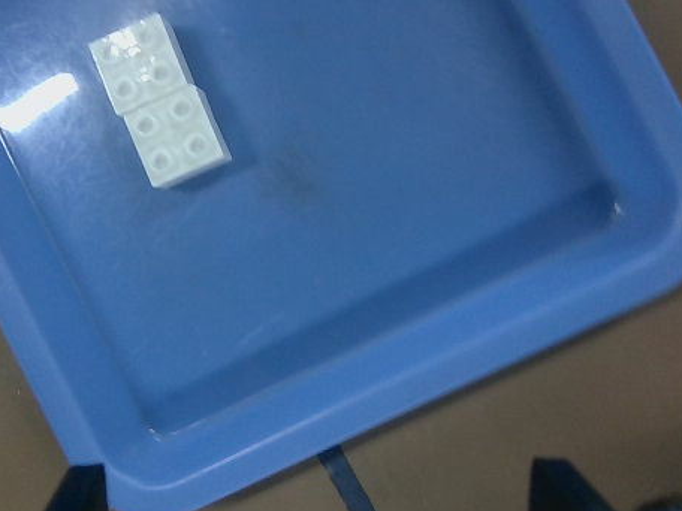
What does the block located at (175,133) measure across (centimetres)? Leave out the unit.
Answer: 3.3
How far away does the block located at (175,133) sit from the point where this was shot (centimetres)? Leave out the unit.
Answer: 27.5
